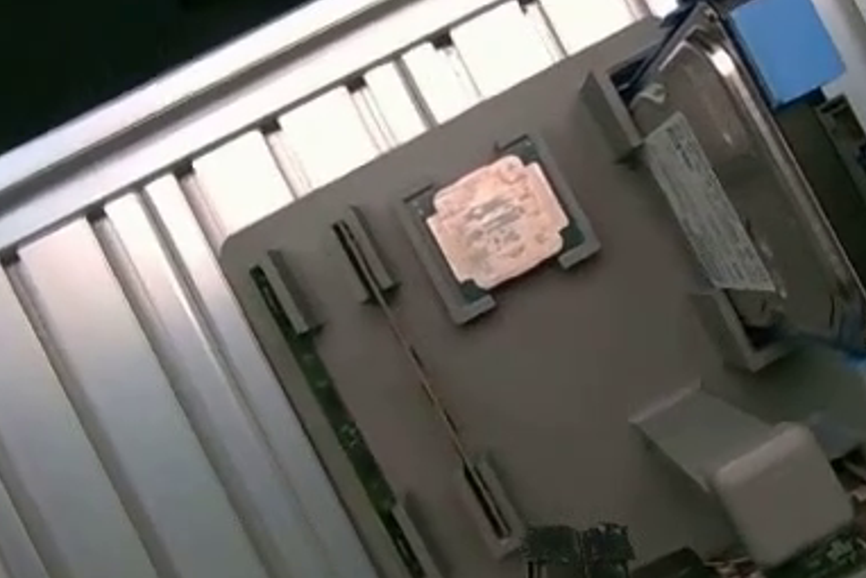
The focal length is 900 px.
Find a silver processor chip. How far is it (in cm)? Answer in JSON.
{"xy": [497, 223], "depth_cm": 34.9}
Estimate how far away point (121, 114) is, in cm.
36.8
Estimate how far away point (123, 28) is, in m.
1.191
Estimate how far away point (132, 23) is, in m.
1.191
